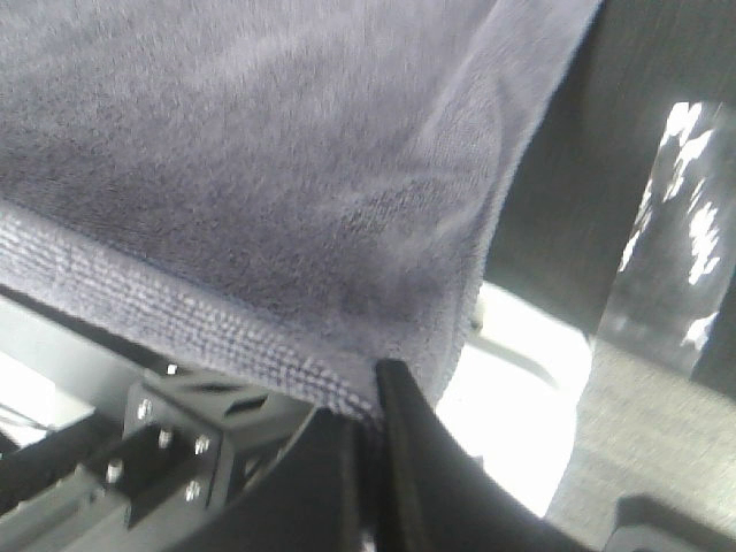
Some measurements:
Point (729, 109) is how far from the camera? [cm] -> The camera is 24.6 centimetres from point (729, 109).
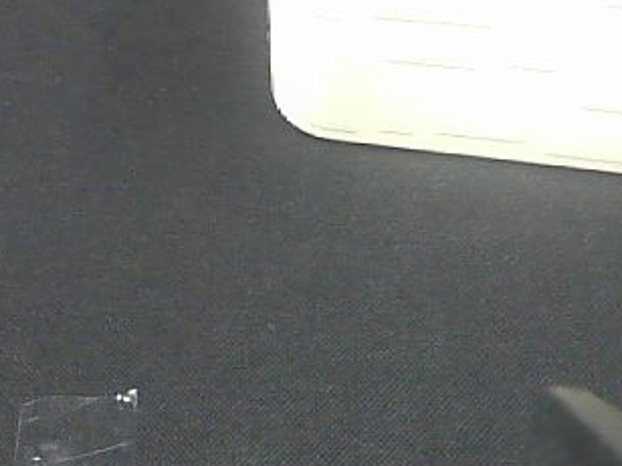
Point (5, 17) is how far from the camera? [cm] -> The camera is 49.7 centimetres from point (5, 17).
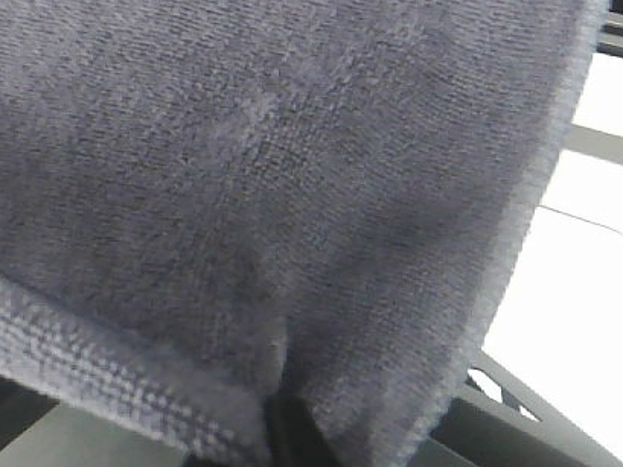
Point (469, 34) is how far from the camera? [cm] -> The camera is 16.9 centimetres from point (469, 34).
